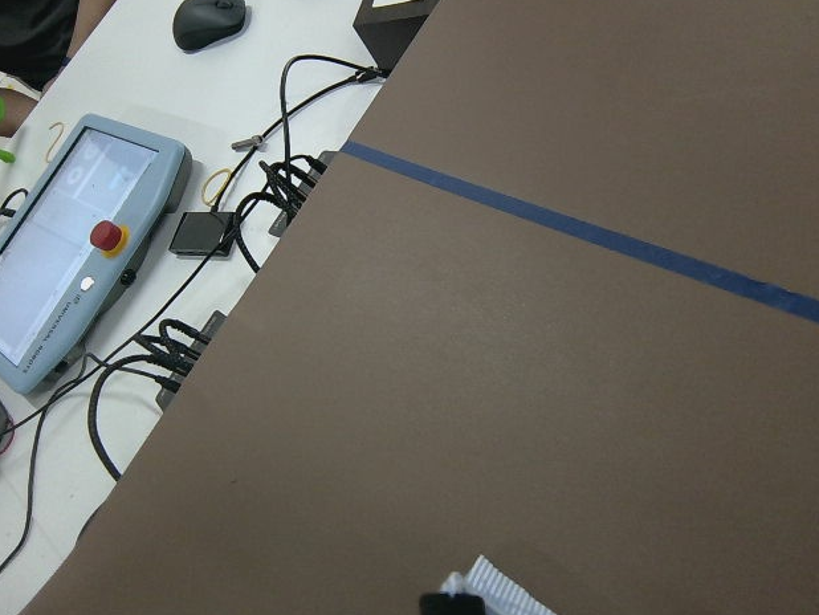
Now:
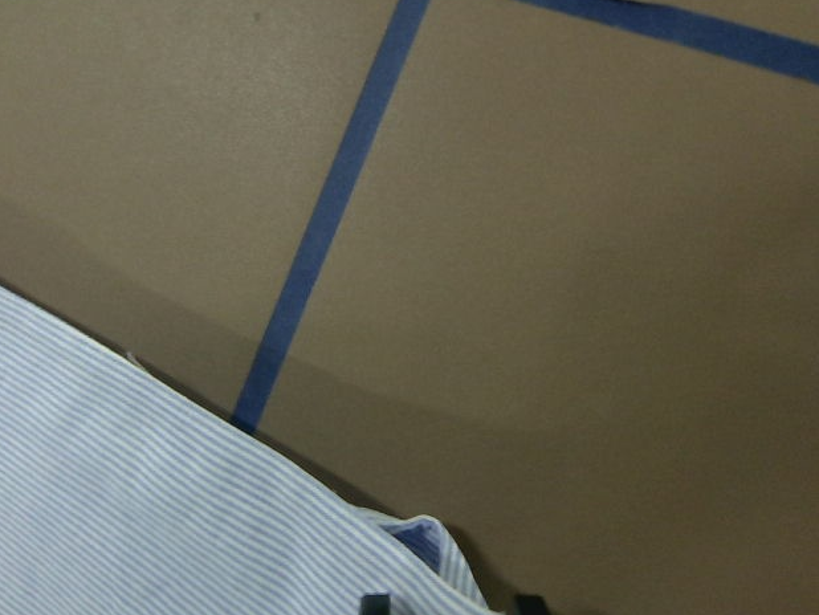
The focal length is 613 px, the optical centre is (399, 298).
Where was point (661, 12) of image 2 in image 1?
out of view
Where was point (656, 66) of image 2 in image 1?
out of view
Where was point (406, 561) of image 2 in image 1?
out of view
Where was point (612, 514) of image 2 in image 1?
out of view
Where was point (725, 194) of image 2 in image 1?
out of view
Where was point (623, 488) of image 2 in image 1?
out of view
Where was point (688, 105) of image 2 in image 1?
out of view
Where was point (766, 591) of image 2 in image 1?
out of view
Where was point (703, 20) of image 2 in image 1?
out of view
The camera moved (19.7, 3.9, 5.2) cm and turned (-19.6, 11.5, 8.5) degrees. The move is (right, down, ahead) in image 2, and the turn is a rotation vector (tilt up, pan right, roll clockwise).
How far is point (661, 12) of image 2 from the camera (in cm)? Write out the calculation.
In image 1: out of view, so can't triangulate
Depth by eye ~ 17.4 cm
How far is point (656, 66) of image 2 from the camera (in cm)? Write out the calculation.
In image 1: out of view, so can't triangulate
Depth by eye ~ 17.4 cm
